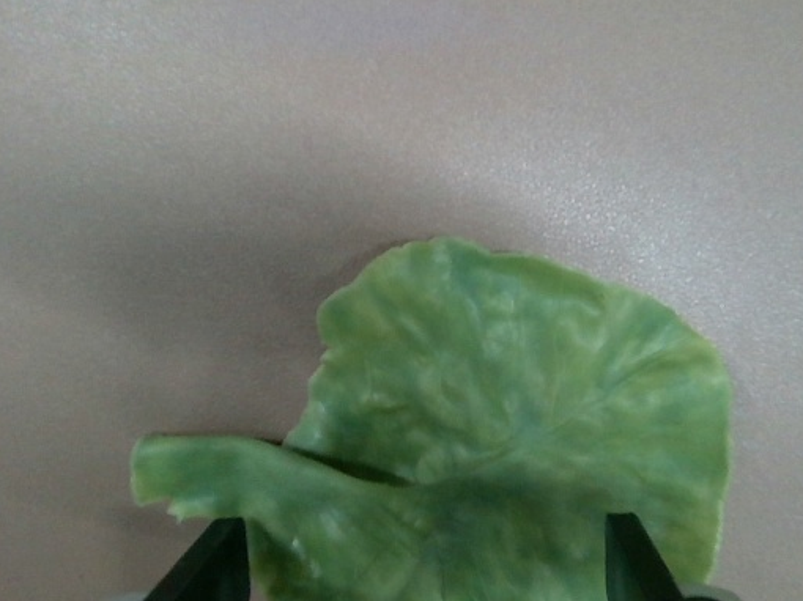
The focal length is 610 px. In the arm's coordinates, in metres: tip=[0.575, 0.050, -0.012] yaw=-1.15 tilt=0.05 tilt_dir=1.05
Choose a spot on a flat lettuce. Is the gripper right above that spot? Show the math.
Flat lettuce: pixel (496, 513)
Spot straight below the gripper: (427, 524)
Offset right in the image ≈ 0.018 m
Offset up in the image ≈ 0.008 m
Image right, in the arm's axes = (cos(yaw), sin(yaw)) = (cos(-1.15), sin(-1.15)) = (0.408, -0.913)
Image up, in the arm's axes = (-sin(yaw), cos(yaw)) = (0.913, 0.408)
Move = offset right × image right + offset up × image up = 0.018 × (0.408, -0.913) + 0.008 × (0.913, 0.408) = (0.015, -0.013) m
Target = tip + move = (0.575, 0.050) + (0.015, -0.013) = (0.590, 0.037) m
Length of the move = √(0.015² + (-0.013)²) = 0.01985 m
Lined up (within 0.02 m)? 0.01985 < 0.02, so yes
